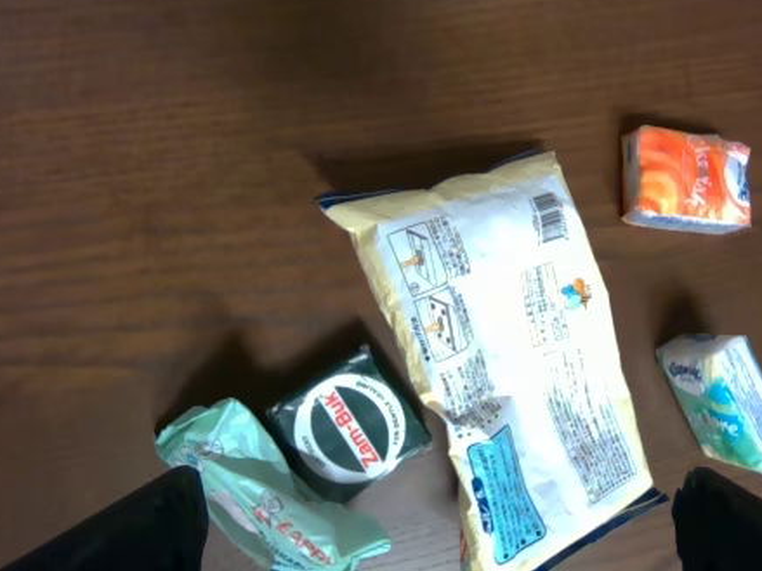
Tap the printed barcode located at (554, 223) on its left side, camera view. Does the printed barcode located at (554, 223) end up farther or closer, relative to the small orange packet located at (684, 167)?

closer

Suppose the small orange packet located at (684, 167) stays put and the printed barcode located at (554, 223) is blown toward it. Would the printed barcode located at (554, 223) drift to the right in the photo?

yes

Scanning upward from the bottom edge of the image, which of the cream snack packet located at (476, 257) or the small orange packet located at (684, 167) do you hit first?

the cream snack packet

